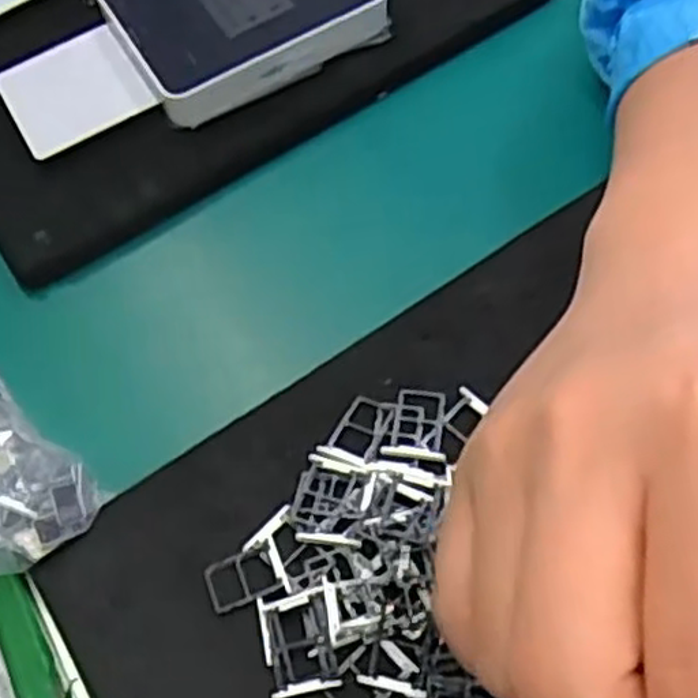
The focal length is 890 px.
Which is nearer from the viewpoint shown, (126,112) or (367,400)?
(367,400)

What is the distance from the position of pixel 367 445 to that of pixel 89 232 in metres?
0.14

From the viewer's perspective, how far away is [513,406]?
7.61 inches

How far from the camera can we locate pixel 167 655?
24.7cm

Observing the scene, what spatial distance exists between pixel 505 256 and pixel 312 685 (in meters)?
0.15

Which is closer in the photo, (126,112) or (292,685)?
(292,685)

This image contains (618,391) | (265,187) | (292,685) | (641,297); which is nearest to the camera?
(618,391)

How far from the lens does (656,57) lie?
0.911 ft

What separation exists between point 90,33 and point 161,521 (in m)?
0.21

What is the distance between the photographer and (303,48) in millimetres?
346

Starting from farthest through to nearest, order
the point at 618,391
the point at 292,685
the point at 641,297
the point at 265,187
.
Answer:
the point at 265,187, the point at 292,685, the point at 641,297, the point at 618,391

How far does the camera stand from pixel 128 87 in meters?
0.35

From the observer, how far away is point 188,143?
0.34 meters

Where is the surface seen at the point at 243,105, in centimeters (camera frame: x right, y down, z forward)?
(-4.2, -9.5, 34.8)

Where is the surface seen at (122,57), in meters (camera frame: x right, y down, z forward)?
(-0.091, -0.117, 0.353)

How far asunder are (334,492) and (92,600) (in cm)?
8.0

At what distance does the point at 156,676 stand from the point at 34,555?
0.169 ft

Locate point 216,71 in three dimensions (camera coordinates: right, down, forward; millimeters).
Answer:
(-50, -104, 333)

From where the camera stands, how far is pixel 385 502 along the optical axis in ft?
0.85

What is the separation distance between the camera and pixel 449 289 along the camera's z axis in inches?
11.94

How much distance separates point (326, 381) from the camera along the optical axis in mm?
289

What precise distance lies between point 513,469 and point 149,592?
131 millimetres

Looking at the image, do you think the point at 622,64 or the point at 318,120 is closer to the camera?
the point at 622,64
